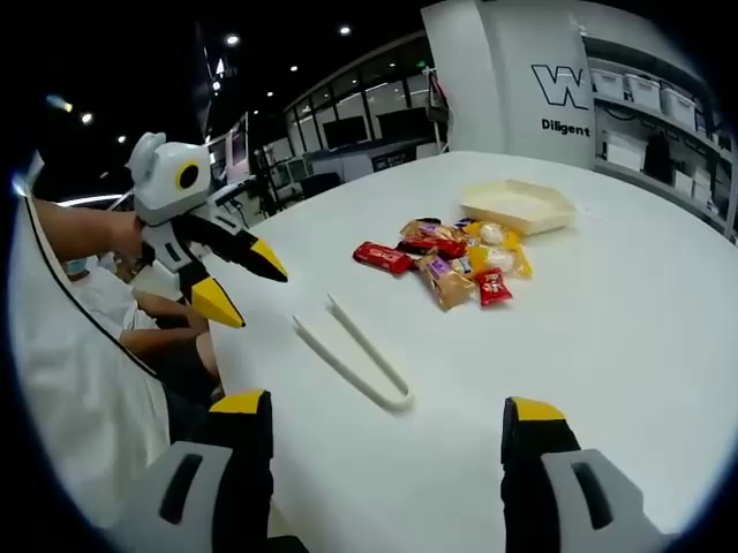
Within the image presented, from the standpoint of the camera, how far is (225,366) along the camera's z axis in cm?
20.8

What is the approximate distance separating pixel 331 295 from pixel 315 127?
5610 mm

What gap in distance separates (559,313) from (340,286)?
0.779 feet

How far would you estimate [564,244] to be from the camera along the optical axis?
263 millimetres

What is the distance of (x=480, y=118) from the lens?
1889mm

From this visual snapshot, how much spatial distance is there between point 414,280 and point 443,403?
145 mm

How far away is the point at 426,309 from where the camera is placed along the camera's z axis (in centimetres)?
22.5

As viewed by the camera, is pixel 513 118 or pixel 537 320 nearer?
pixel 537 320

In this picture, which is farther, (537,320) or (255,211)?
(255,211)

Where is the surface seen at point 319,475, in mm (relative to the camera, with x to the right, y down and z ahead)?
(-40, 121, 119)

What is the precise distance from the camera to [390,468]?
0.118 meters

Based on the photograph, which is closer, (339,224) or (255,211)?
(339,224)

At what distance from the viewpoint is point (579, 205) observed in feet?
1.186

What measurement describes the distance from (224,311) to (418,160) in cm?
98.2

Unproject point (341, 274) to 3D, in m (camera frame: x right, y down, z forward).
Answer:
(-0.051, -0.016, 0.302)

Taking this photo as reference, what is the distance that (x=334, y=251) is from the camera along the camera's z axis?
0.359 m

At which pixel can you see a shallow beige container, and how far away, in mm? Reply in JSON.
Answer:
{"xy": [517, 205], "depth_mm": 377}

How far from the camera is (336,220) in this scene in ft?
1.553
